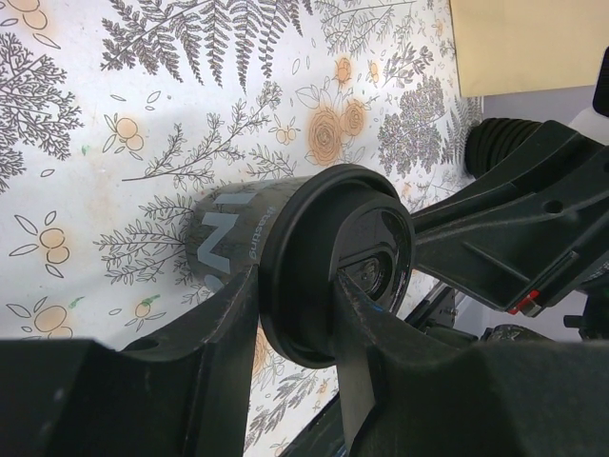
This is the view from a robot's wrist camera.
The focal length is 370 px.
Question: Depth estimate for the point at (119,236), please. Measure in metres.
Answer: 0.185

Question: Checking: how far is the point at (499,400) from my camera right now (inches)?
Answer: 1.2

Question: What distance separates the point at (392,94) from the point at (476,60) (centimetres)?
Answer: 16.3

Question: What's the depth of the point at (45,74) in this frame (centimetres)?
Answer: 15.4

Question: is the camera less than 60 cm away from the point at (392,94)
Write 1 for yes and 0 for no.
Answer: 1

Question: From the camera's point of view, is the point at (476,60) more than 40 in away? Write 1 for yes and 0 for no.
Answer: 0

